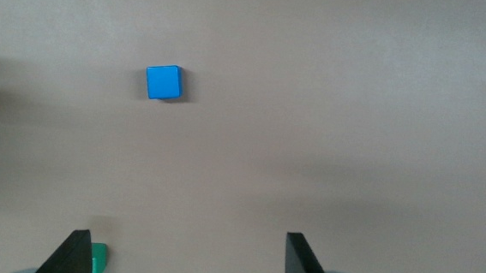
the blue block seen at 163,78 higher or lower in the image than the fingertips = higher
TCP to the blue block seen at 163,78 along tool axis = 36 cm
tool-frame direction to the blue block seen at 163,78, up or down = up
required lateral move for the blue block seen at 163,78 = left
